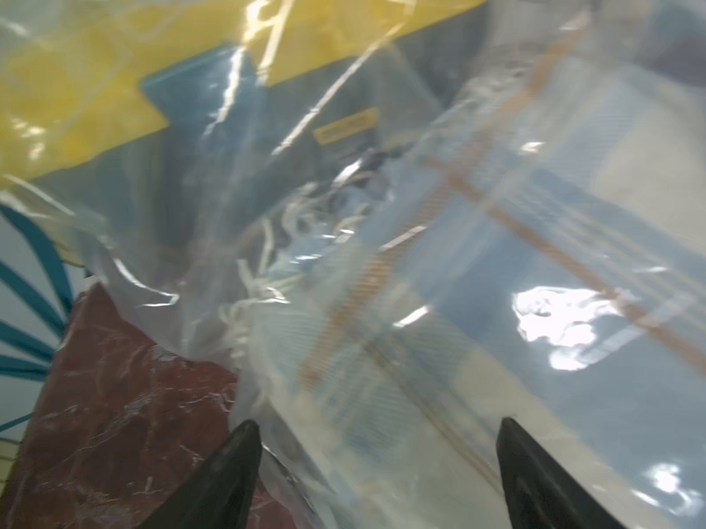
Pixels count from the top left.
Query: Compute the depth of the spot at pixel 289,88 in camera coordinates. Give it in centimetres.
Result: 19.0 cm
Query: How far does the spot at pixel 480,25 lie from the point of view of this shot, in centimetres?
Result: 16.7 cm
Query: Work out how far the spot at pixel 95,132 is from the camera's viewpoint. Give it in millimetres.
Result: 201 mm
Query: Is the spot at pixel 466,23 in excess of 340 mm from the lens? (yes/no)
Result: no
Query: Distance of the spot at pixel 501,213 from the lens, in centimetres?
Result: 13.6 cm
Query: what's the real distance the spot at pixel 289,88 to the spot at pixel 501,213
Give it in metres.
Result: 0.147 m
